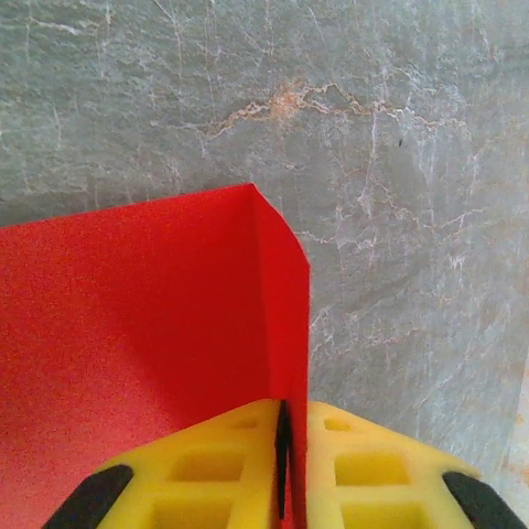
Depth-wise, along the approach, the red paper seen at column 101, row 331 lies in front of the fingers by 1.8 cm.
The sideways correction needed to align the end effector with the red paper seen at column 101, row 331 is 4.7 cm left.
